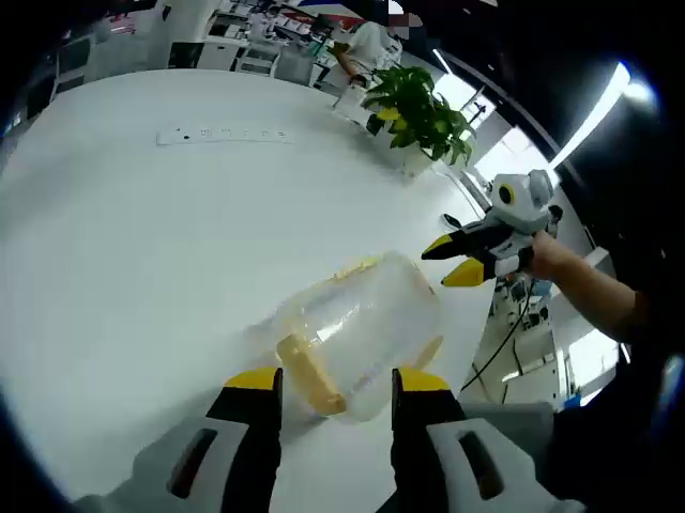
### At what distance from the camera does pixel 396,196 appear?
About 54.7cm.

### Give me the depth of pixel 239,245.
23.5cm from the camera.

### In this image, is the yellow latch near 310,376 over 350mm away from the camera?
No.

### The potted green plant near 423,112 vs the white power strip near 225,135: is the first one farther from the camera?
Yes.

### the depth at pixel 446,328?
Maybe 36.7cm.

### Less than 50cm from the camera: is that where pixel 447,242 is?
Yes.

